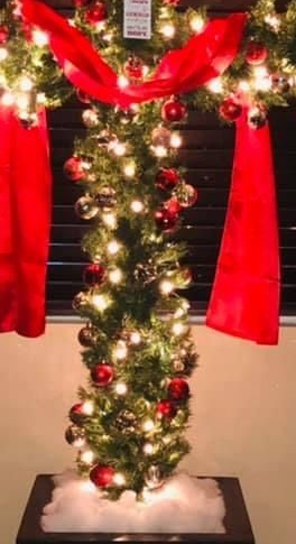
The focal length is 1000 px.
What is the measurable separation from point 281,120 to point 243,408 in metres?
0.85

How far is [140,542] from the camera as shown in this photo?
240 centimetres

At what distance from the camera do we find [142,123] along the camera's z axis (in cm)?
235

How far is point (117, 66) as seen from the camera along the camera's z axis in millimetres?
2326

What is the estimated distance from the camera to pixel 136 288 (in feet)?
7.90

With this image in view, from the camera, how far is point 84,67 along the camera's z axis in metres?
2.18

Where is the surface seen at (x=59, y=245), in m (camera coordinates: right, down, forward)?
(-0.26, -0.08, 2.89)

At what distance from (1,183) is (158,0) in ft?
1.90

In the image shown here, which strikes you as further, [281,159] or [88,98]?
[281,159]

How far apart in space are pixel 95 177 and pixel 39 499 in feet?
2.85

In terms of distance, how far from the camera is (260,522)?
2.99 metres

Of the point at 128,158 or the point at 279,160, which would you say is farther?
the point at 279,160

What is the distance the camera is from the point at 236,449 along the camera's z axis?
2960mm

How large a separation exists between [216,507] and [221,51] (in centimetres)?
114

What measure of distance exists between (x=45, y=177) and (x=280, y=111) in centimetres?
80

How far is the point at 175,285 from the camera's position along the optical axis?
8.07ft

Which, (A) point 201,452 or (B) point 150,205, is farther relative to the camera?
(A) point 201,452

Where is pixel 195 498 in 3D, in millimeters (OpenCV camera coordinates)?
(121, 577, 2567)

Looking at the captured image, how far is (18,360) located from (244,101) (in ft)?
3.48

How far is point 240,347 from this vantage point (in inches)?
115

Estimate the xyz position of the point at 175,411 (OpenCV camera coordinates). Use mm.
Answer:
(67, 338, 2440)
